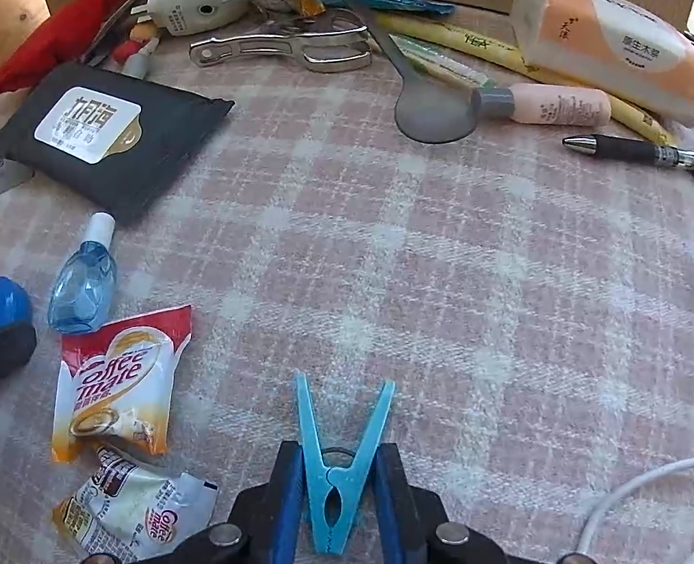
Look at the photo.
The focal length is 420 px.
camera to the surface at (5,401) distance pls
14.4 cm
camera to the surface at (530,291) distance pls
14.4 cm
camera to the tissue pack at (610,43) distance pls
15.2 cm
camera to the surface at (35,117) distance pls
19.4 cm
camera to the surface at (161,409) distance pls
12.7 cm
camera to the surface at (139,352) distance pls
13.9 cm
